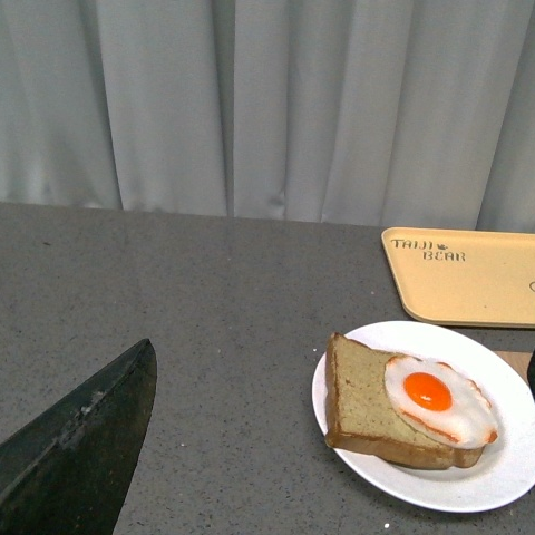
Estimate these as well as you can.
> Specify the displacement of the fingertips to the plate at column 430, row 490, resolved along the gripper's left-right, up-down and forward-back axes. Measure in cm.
8.9 to the right; 24.0 down; 12.6 forward
